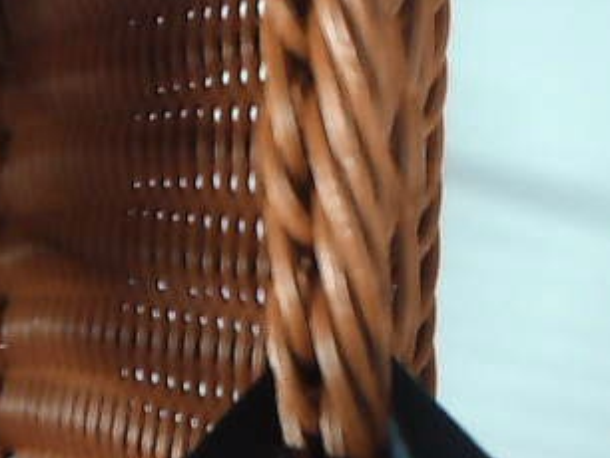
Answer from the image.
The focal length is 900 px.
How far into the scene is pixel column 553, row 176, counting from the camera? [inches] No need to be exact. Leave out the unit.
12
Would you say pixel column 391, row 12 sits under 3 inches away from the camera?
No
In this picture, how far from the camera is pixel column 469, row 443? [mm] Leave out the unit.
102
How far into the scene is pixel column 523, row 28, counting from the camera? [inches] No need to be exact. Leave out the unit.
12
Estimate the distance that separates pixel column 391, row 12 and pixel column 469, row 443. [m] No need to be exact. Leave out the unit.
0.05
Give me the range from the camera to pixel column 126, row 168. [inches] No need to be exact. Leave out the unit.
9
